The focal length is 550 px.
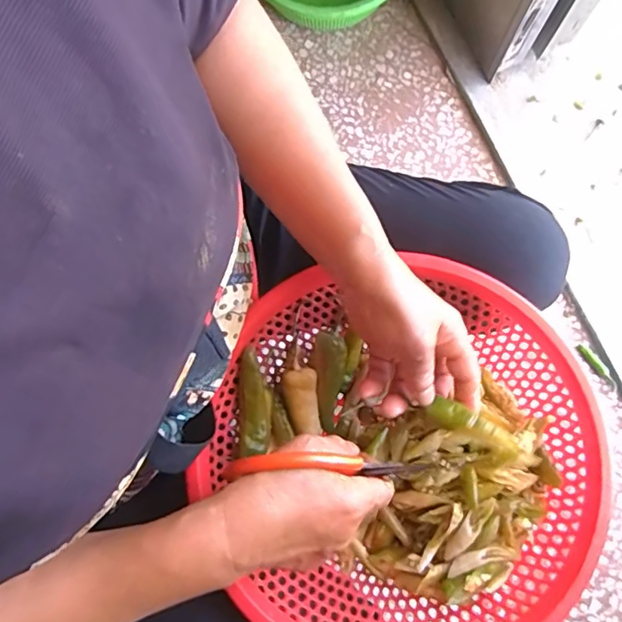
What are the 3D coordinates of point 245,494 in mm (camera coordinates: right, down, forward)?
(-39, 110, 337)

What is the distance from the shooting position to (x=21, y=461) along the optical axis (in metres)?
0.234

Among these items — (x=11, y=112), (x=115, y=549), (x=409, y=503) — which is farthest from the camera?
(x=409, y=503)

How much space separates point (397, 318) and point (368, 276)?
0.107 feet

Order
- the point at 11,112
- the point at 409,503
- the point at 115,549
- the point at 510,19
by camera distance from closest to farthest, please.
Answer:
1. the point at 11,112
2. the point at 115,549
3. the point at 409,503
4. the point at 510,19

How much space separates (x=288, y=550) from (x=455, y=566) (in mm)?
151

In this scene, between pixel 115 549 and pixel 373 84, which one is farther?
pixel 373 84

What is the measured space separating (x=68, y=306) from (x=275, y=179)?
0.180 m

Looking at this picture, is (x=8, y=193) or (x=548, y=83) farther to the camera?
(x=548, y=83)

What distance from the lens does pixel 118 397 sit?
265mm

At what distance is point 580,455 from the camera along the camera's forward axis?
1.352ft

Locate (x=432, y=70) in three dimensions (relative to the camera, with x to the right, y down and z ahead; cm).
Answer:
(20.3, -40.2, 90.6)

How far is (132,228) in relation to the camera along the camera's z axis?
24.5 cm

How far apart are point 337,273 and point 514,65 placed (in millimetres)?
716

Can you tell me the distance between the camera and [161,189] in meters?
0.250

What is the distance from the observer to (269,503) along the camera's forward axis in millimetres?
336

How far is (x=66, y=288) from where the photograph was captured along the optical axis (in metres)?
0.233

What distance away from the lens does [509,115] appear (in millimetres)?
892

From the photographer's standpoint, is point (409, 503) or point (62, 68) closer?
point (62, 68)

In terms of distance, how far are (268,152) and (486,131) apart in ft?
2.073

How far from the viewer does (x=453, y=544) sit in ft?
1.381

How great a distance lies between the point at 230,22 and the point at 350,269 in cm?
17.5

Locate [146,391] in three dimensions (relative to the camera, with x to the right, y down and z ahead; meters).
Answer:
(-0.081, 0.040, 0.276)
